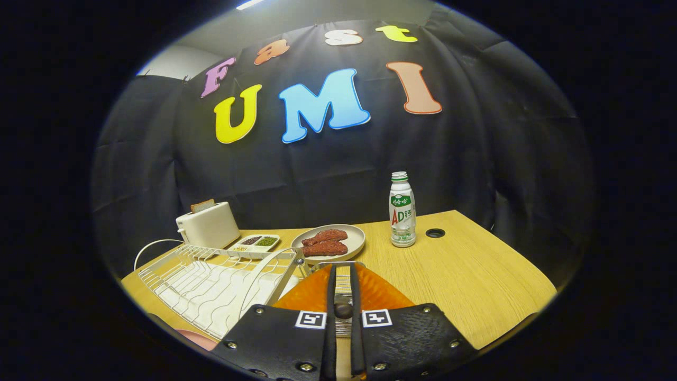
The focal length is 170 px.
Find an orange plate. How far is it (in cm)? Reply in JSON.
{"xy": [357, 249], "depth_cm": 35.8}
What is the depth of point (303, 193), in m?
0.61
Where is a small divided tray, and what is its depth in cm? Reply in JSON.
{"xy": [257, 244], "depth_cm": 46.2}
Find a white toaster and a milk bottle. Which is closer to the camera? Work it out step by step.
White toaster: at (208, 226), depth ≈ 41.1 cm
Milk bottle: at (401, 211), depth ≈ 34.1 cm
Depths: 34.1 < 41.1
Closer: milk bottle
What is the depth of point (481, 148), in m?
0.48
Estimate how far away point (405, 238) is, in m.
0.35
